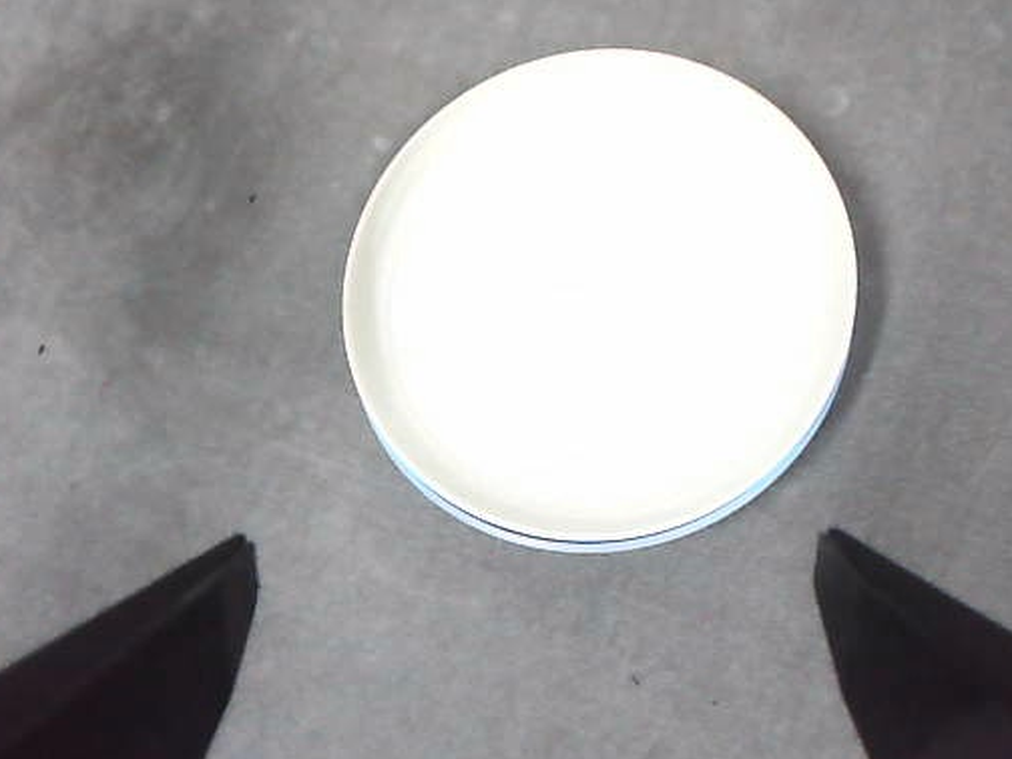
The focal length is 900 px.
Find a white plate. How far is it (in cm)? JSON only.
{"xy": [597, 296], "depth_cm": 38.7}
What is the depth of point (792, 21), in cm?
42.2
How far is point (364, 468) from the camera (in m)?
0.382
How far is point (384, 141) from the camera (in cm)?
44.0
